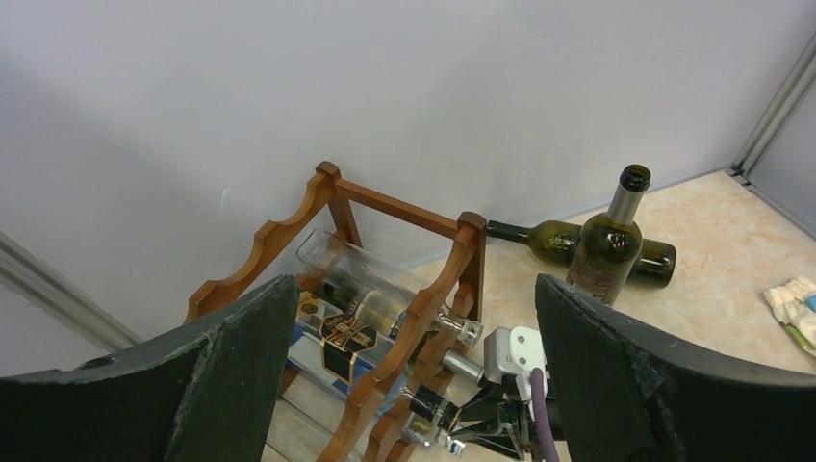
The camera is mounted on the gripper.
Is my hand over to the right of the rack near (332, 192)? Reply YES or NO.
YES
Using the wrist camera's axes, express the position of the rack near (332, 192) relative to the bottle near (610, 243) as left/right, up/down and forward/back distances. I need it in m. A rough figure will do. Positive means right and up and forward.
(-0.34, 0.07, 0.04)
